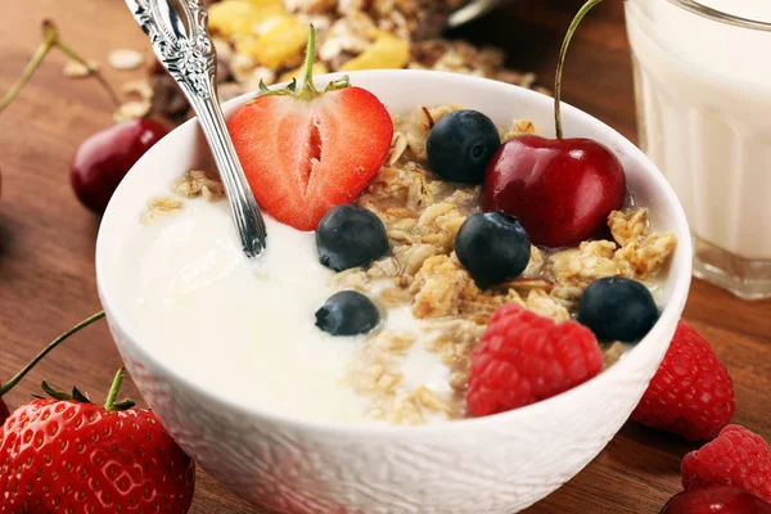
Q: For the red cherry at x=554, y=186, is its width over 14 mm? (yes/no)
A: yes
Q: Jaw opening for the raspberry at x=528, y=360? Measure in millimetres. No need to be exact. Digits only.
A: 22
Q: the depth at the raspberry at x=528, y=360? Measure in millimetres. No need to be exact. Digits only.
A: 263
Q: Width across the blueberry at x=617, y=310, please. Measure in millimetres. No need to be exact. Digits only.
A: 14
